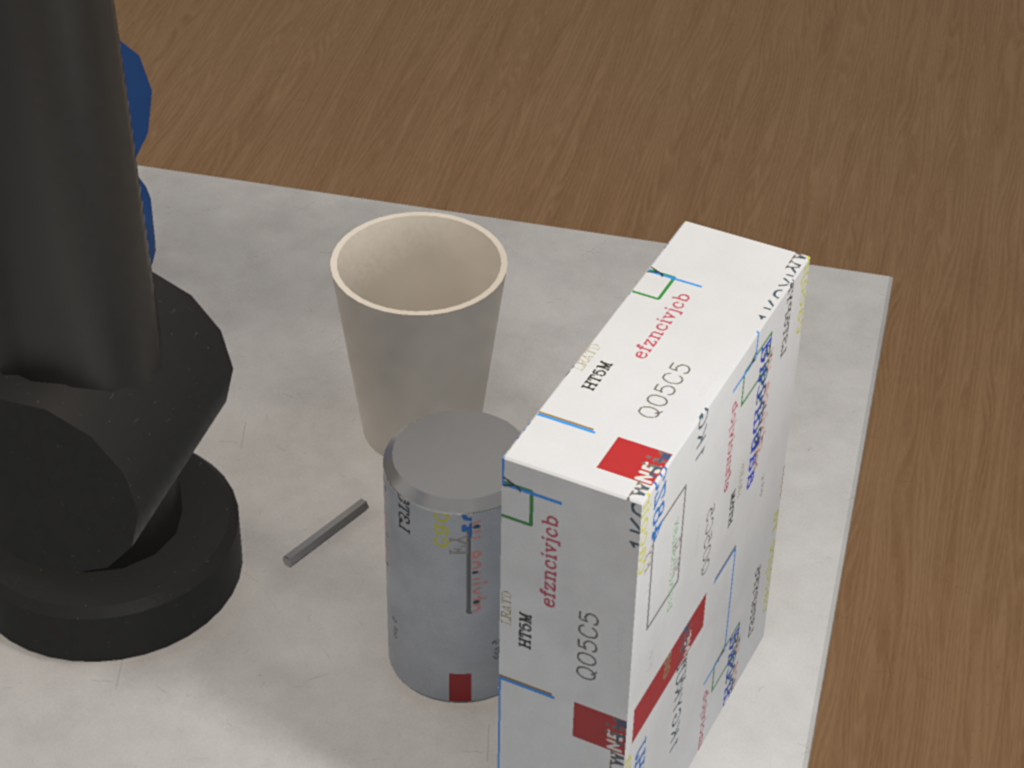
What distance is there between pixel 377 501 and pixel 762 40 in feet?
6.301

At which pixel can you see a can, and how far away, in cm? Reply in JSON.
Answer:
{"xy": [445, 552], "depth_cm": 91.5}

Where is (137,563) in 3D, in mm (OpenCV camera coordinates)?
(-170, 82, 994)

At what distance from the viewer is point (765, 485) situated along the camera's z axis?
36.39 inches

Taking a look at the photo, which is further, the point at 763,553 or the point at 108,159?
the point at 763,553

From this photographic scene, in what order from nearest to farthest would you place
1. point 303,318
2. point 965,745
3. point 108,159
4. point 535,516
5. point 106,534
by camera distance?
point 535,516 < point 108,159 < point 106,534 < point 303,318 < point 965,745

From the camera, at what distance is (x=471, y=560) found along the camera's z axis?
0.918m

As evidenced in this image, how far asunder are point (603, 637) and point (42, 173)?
0.285m

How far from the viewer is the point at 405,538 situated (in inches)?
36.31

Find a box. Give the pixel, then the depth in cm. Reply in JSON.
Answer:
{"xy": [649, 513], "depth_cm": 77.2}

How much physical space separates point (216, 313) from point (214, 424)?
9.5cm

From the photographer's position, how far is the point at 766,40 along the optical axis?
2.890m

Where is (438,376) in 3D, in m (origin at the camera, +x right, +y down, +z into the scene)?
(-0.036, -0.004, 1.060)

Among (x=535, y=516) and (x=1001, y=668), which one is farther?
(x=1001, y=668)

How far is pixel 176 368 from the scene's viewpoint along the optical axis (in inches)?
37.98

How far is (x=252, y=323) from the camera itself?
1.194 metres

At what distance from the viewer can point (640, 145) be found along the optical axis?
268.5cm

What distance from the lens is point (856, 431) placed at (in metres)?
1.129
